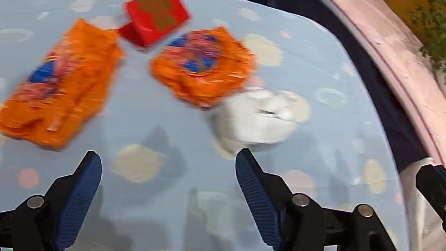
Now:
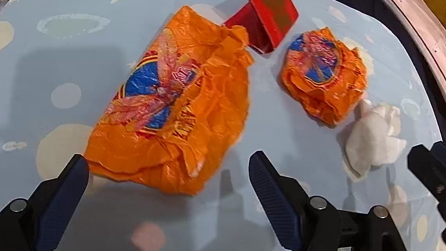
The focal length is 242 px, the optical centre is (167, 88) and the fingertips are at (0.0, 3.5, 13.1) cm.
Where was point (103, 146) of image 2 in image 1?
[7, 114]
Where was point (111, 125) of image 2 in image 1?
[17, 102]
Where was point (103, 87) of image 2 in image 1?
[18, 78]
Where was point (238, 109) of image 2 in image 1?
[102, 90]
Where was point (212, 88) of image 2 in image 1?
[86, 76]
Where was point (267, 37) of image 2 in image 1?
[139, 36]
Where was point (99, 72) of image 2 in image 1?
[18, 69]
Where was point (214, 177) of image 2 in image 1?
[79, 139]
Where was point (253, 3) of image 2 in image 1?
[128, 10]
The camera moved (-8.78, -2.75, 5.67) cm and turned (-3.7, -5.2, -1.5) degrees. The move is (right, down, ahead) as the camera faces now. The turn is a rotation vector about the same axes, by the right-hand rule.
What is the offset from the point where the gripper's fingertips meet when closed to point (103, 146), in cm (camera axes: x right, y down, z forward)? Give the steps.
Same point in image 1: (7, 114)
Lens distortion: too large to triangulate
Depth by eye ≈ 13.6 cm
Right of the camera ≈ -3.8 cm
Down from the camera ≈ 3.4 cm
Offset = (right, down, depth) - fingertips = (-3.8, 3.4, 13.6) - (0.0, 3.5, 13.1) = (-3.8, -0.1, 0.5) cm
Would closing now pinch that exact spot? maybe
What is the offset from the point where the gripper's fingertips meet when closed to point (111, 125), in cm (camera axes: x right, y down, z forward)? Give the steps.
Same point in image 1: (17, 102)
Lens distortion: too large to triangulate
Depth by eye ≈ 15.0 cm
Right of the camera = (x - centre x) × depth / focal length = (111 - 167) × 15.0 / 242 = -3.5 cm
Down from the camera = (y - centre y) × depth / focal length = (125 - 88) × 15.0 / 242 = 2.3 cm
Offset = (right, down, depth) - fingertips = (-3.5, 2.3, 15.0) - (0.0, 3.5, 13.1) = (-3.5, -1.2, 1.9) cm
Would closing now pinch that exact spot? no
